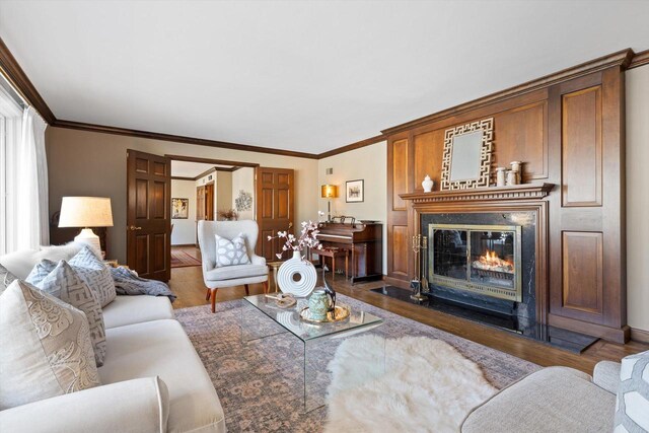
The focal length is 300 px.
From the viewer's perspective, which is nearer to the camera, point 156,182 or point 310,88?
point 310,88

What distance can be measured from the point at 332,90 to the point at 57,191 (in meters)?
4.11

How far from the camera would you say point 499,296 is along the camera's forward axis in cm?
336

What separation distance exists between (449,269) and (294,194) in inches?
142

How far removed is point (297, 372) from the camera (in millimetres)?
2131

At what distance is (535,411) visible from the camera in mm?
1038

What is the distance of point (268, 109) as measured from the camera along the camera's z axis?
3834 mm

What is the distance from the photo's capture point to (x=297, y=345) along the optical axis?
2564 millimetres

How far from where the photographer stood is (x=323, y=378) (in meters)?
2.03

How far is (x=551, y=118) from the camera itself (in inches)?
118

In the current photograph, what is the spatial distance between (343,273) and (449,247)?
219 cm

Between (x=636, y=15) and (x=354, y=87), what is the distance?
2.14 meters

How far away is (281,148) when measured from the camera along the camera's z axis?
6105 mm

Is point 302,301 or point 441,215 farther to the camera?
point 441,215

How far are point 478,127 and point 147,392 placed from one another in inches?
154

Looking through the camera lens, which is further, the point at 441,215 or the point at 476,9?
the point at 441,215

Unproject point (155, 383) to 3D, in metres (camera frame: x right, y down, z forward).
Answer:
(-0.54, 0.53, 0.97)

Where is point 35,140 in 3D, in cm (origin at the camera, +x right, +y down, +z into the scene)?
(-310, -82, 326)

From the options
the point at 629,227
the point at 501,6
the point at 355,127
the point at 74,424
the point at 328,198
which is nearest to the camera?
the point at 74,424

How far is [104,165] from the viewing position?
15.0 feet

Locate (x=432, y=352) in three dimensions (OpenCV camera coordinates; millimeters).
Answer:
(847, 1066, 2377)

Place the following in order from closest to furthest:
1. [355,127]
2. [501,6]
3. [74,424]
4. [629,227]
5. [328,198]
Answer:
[74,424], [501,6], [629,227], [355,127], [328,198]

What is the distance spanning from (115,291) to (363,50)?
2.68 metres
